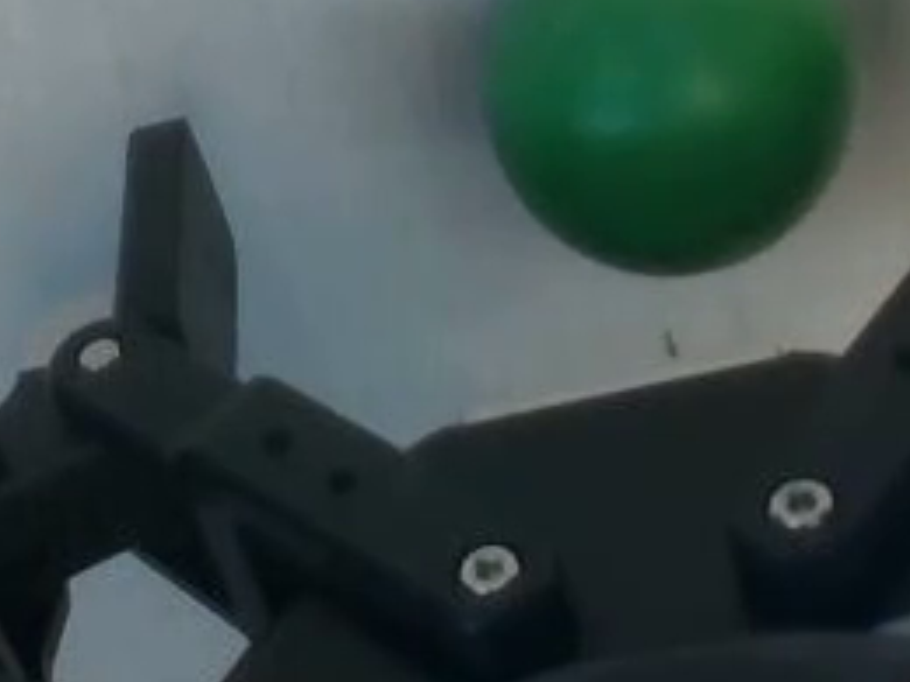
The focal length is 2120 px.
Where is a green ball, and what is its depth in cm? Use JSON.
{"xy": [670, 75], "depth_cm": 23.0}
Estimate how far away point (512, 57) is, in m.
0.242
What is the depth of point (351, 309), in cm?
30.2
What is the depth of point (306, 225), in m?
0.293
